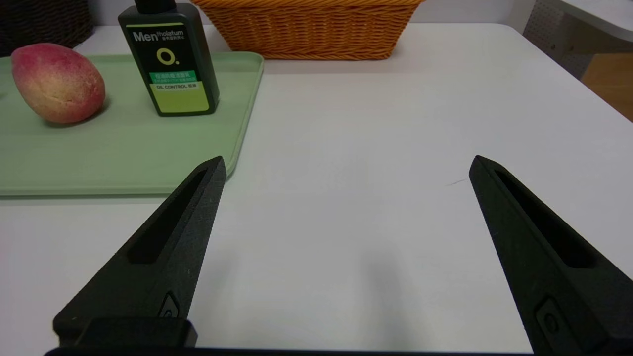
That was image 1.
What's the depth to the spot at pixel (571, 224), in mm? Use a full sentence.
The depth of the spot at pixel (571, 224) is 235 mm.
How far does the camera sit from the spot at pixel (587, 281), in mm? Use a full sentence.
The camera sees the spot at pixel (587, 281) at a depth of 66 mm.
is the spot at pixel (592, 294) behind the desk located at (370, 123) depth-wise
No
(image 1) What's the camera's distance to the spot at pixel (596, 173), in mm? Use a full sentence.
The spot at pixel (596, 173) lies at roughly 275 mm from the camera.
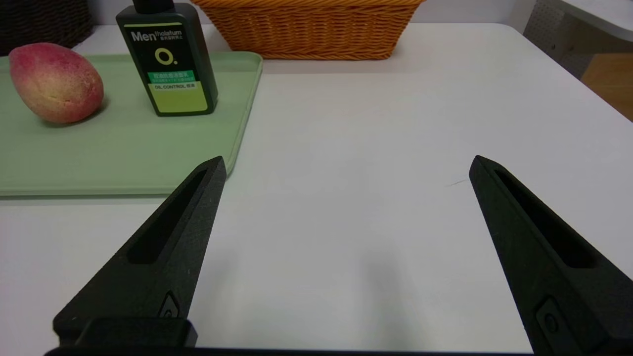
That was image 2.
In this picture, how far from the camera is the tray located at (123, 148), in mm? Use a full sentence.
Seen from the camera, the tray located at (123, 148) lies at a depth of 303 mm.
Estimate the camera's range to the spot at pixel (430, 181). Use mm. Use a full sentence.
Looking through the camera, the spot at pixel (430, 181) is about 269 mm away.
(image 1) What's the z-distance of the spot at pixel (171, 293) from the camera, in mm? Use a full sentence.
The distance from the camera to the spot at pixel (171, 293) comes out to 73 mm.
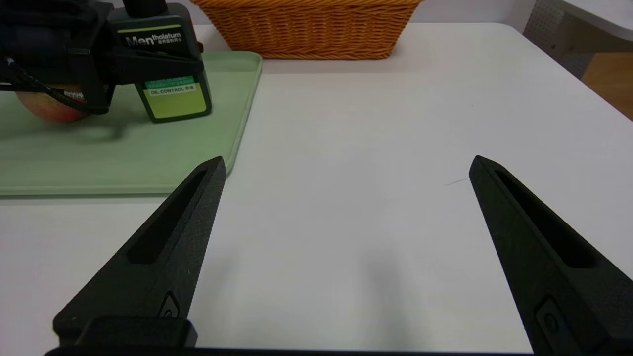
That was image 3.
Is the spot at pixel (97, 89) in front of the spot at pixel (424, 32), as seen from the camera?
Yes
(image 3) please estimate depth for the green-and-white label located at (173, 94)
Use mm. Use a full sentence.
The picture puts the green-and-white label located at (173, 94) at a depth of 317 mm.
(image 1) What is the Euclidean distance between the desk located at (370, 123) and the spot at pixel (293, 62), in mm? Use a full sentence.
Measured point to point, the desk located at (370, 123) and the spot at pixel (293, 62) are 179 mm apart.
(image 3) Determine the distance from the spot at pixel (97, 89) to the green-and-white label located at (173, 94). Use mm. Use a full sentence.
The straight-line distance between the spot at pixel (97, 89) and the green-and-white label located at (173, 94) is 67 mm.
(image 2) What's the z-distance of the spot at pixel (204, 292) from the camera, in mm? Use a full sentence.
In camera coordinates, the spot at pixel (204, 292) has a depth of 198 mm.
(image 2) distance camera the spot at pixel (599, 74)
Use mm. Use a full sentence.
The depth at the spot at pixel (599, 74) is 1930 mm.
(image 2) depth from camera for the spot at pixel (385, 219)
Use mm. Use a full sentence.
Looking through the camera, the spot at pixel (385, 219) is about 239 mm away.
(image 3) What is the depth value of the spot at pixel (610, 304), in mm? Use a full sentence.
From the lens, the spot at pixel (610, 304) is about 62 mm away.
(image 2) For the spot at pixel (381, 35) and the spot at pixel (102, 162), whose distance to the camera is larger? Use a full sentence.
Of the spot at pixel (381, 35) and the spot at pixel (102, 162), the more remote from the camera is the spot at pixel (381, 35).
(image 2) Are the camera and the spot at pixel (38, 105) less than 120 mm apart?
No
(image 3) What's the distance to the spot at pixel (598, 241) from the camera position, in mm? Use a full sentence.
The spot at pixel (598, 241) appears at a camera distance of 220 mm.
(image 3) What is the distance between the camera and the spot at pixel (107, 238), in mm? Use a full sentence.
From the lens, the spot at pixel (107, 238) is about 228 mm away.
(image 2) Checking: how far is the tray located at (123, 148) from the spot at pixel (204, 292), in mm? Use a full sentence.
Taking depth into account, the tray located at (123, 148) and the spot at pixel (204, 292) are 184 mm apart.
